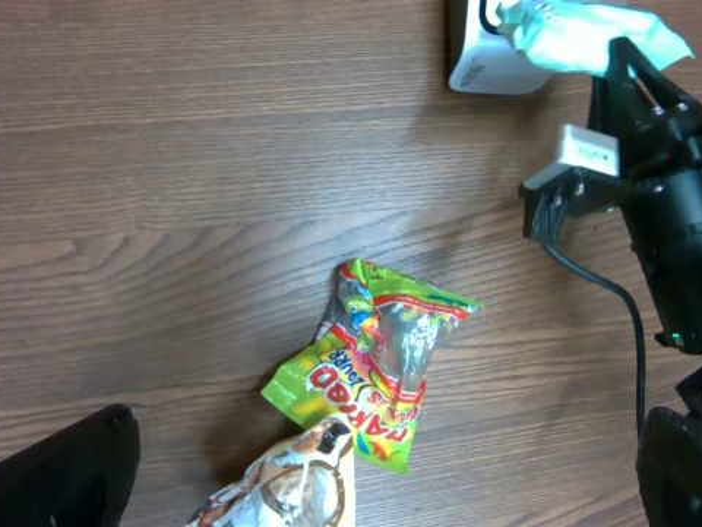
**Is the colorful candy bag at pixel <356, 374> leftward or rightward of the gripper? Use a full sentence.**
Compared with the jaws, the colorful candy bag at pixel <356, 374> is off to the left.

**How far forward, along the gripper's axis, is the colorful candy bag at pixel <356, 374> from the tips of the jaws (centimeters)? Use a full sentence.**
Moving straight along its axis, the tool tip reaches the level of the colorful candy bag at pixel <356, 374> after 22 centimeters.

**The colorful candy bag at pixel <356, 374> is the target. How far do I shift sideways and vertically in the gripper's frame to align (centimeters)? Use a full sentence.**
Aligning the claw with the colorful candy bag at pixel <356, 374> in gripper coordinates takes 2 centimeters left and 17 centimeters down.

